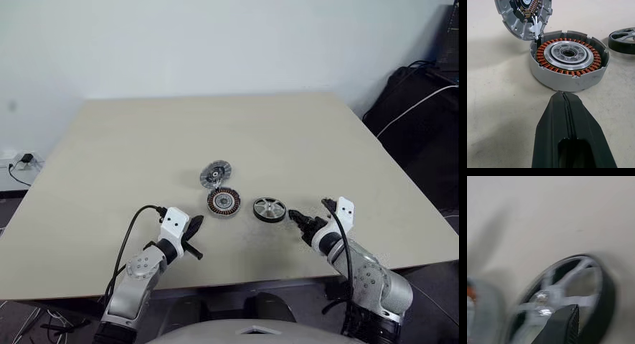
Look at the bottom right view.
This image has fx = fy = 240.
<question>For the log: distance between the point at x=601, y=249 and the point at x=511, y=277, in mm?</question>
<answer>103</answer>
<question>Could you estimate how far the point at x=601, y=249 is from the camera, in mm?</question>
<answer>173</answer>
<question>distance from camera to the point at x=612, y=320, in mm?</question>
<answer>136</answer>
<question>Depth estimate for the point at x=534, y=340, please. Use mm.</question>
<answer>71</answer>
<question>How far is the point at x=569, y=269 from where the picture was taken, in mm?</question>
<answer>166</answer>
